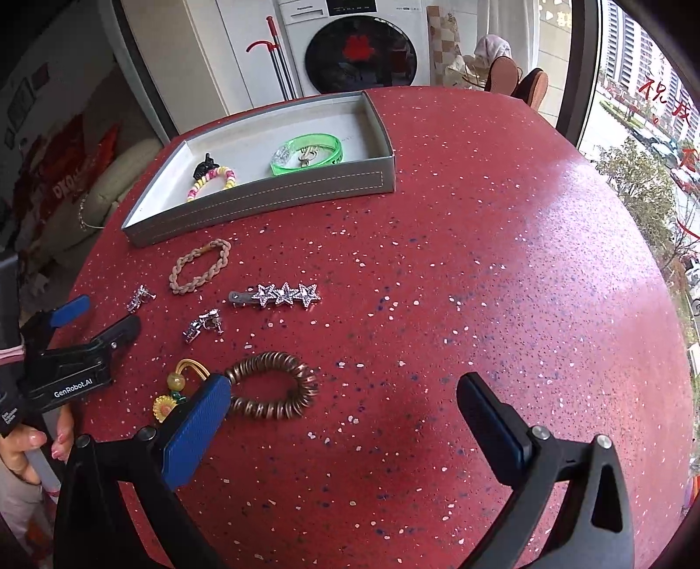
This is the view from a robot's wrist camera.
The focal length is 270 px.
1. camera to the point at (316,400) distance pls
Approximately 5.6 in
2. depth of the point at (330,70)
Approximately 34.8 in
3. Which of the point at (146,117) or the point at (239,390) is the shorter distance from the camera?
The point at (239,390)
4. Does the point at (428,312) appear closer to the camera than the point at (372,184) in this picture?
Yes
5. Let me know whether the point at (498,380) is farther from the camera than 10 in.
No
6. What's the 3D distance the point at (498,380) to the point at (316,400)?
Approximately 4.1 in
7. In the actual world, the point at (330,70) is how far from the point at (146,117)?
Approximately 34.0 in
